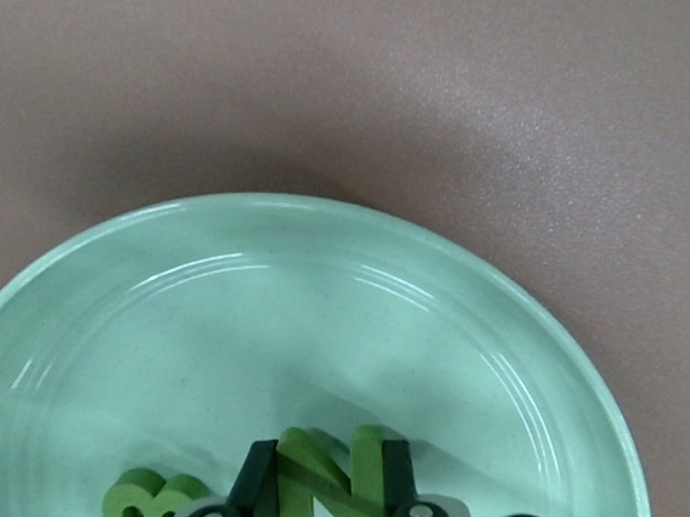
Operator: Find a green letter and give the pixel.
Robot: x=329, y=484
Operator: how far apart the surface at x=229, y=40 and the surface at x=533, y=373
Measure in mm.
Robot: About 121mm.
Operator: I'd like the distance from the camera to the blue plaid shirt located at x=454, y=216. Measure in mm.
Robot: I can't see the blue plaid shirt here.
